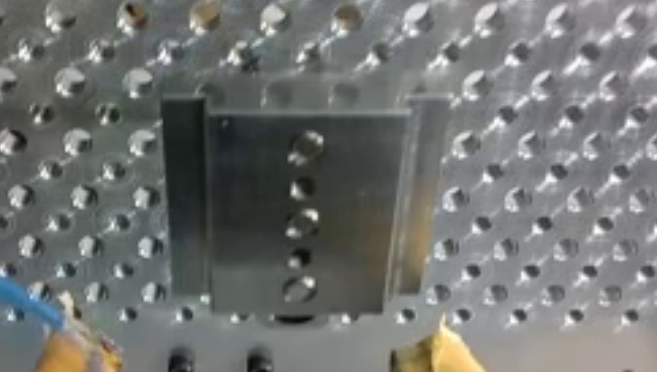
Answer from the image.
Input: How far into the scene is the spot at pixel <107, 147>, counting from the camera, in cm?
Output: Roughly 25.1 cm from the viewpoint.
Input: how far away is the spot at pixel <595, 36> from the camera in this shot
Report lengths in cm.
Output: The camera is 24.8 cm from the spot at pixel <595, 36>.
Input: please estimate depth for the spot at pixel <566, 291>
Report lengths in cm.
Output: That's 29.9 cm.
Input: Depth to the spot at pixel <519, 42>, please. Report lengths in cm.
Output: 24.7 cm.
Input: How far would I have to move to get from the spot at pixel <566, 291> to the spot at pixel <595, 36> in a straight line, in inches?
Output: About 3.8 in.
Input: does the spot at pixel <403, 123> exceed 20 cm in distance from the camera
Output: No
